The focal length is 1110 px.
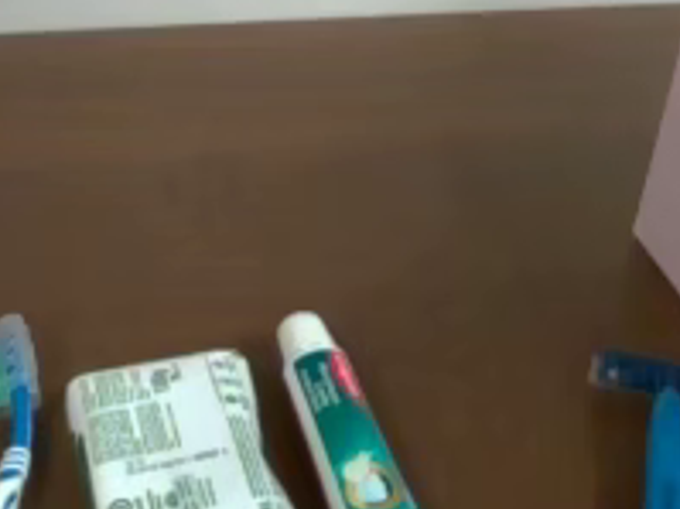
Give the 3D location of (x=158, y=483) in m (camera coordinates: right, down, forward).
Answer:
(-0.049, 0.061, 0.294)

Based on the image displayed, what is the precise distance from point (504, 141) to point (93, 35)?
9.26 inches

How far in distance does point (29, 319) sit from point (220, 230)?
9.2 cm

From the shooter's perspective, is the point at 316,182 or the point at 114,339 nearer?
the point at 114,339

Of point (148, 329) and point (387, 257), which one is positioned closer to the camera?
point (148, 329)

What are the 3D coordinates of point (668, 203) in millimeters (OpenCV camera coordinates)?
(121, -20, 443)

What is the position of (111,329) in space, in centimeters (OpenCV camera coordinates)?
(-8.2, 2.7, 39.2)

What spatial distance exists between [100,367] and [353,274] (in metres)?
0.108

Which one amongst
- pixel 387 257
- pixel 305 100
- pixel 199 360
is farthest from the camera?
pixel 305 100

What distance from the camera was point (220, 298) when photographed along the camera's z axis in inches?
16.26

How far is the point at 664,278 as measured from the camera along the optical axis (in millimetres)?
447

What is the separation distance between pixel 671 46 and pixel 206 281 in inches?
13.34

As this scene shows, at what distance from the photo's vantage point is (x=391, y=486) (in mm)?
317

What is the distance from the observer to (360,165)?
1.646 feet

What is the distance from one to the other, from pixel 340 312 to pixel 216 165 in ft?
0.380

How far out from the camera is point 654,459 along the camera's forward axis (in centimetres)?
34.4

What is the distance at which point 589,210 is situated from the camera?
48.4cm

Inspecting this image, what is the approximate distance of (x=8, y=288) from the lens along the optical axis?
1.334 feet

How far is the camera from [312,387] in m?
0.345

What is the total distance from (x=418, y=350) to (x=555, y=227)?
0.105 m

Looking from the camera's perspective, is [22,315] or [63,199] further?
[63,199]

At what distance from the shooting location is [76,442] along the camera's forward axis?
31.0 centimetres

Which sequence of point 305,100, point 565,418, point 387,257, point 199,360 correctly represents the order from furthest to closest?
point 305,100, point 387,257, point 565,418, point 199,360
